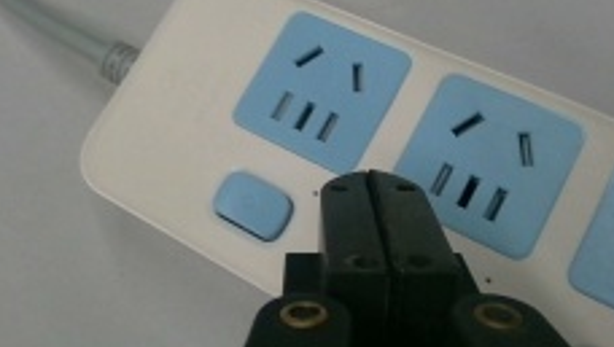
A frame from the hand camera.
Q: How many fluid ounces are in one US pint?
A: 16 fluid ounces
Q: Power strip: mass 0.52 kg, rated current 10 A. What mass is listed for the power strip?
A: 0.52 kg
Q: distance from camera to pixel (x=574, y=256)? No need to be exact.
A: 12 centimeters
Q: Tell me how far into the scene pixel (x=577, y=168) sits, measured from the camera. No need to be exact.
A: 13 centimeters
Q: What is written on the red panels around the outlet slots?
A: The panels are blue, with no visible writing.
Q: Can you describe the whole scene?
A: A white power strip lies diagonally across a plain grey surface, with its cord leaving at the upper left. It has blue socket panels with dark slots and a rounded blue button near one end. The closed black jaws of a gripper reach in from the bottom of the view.
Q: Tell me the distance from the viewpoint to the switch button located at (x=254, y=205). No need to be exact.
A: 14 centimeters
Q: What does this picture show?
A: A black gripper is held over a white power strip with blue socket panels and a blue button, lying on a grey surface.
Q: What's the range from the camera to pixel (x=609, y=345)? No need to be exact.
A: 11 centimeters
